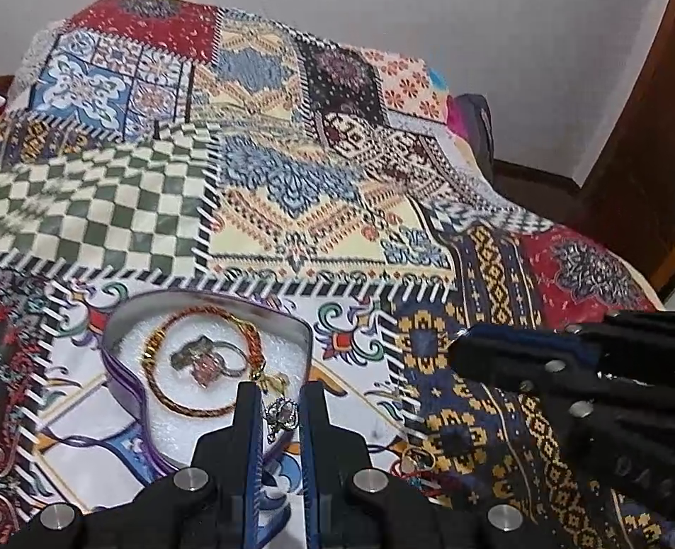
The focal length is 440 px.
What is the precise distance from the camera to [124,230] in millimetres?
244

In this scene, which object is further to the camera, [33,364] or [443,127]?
[443,127]

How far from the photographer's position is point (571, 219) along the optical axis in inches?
76.84

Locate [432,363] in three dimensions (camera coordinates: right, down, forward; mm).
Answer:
(61, 56, 270)

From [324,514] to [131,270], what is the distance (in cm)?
20.5

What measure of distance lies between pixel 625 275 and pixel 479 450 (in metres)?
0.272

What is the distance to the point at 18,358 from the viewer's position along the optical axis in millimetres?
180

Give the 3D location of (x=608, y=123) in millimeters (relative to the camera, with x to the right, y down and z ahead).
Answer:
(1393, -757, 1802)

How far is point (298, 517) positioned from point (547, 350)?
123mm

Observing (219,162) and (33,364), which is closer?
(33,364)

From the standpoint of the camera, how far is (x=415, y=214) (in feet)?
1.154

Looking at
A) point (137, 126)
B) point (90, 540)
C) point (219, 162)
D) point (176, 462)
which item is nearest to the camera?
point (90, 540)

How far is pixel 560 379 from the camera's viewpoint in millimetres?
129

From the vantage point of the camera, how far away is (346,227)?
295 millimetres

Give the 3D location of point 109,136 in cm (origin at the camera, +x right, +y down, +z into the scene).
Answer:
(-25.4, -16.0, 42.8)

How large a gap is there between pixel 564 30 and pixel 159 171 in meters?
1.905

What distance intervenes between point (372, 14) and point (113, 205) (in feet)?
4.592

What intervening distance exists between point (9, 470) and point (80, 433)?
0.146 ft

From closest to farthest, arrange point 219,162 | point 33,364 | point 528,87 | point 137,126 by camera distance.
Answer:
point 33,364, point 219,162, point 137,126, point 528,87

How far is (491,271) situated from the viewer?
0.322 metres

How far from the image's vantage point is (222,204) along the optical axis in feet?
0.917

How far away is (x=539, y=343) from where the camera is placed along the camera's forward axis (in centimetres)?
15.3

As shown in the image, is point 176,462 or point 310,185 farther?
point 310,185
